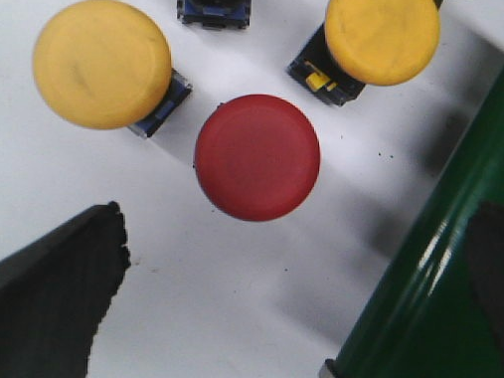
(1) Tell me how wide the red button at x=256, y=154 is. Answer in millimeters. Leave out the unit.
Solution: 37
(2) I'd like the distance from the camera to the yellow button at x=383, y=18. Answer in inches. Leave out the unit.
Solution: 6.1
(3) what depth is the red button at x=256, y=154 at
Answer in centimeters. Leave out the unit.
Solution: 14.5
